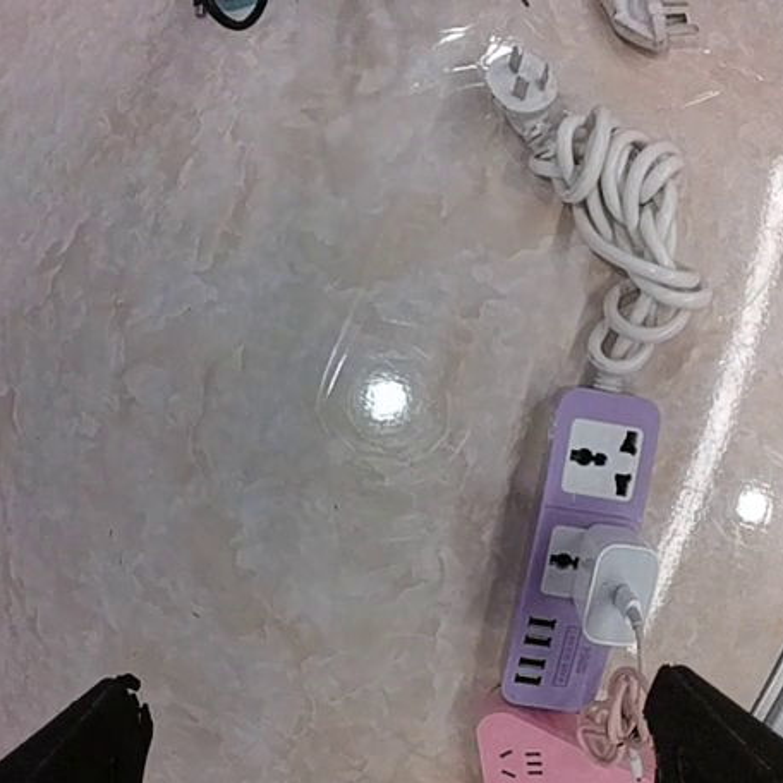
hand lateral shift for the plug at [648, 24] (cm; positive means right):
+14
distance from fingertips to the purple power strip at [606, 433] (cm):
20
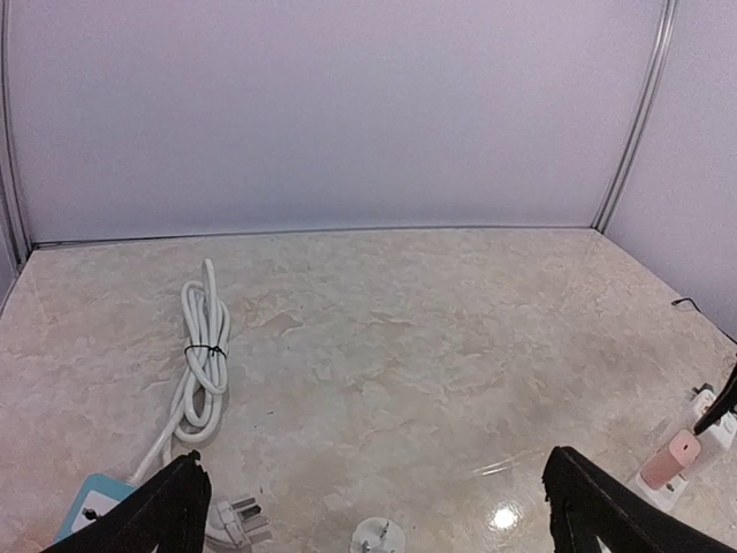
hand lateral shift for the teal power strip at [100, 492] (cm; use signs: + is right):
-17
